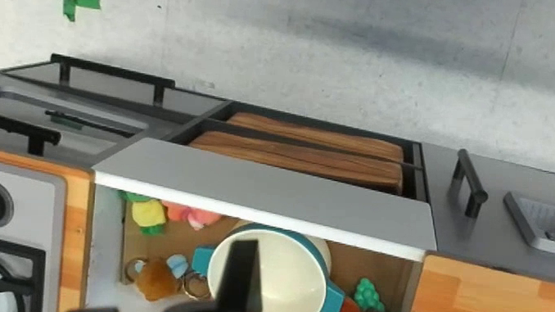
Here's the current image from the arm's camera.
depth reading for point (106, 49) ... 120.3 cm.
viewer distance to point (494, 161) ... 104.1 cm.
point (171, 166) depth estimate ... 68.3 cm.
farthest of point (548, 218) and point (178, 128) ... Point (178, 128).
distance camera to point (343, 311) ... 62.2 cm.
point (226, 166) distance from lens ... 71.5 cm.
